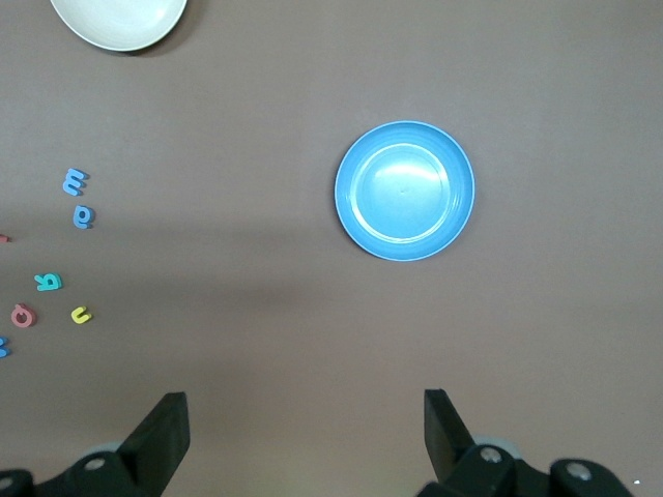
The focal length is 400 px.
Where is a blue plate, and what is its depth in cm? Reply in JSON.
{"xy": [404, 194], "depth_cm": 58.2}
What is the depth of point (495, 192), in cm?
58.1
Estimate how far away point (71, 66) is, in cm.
56.9
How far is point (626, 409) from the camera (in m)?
0.629
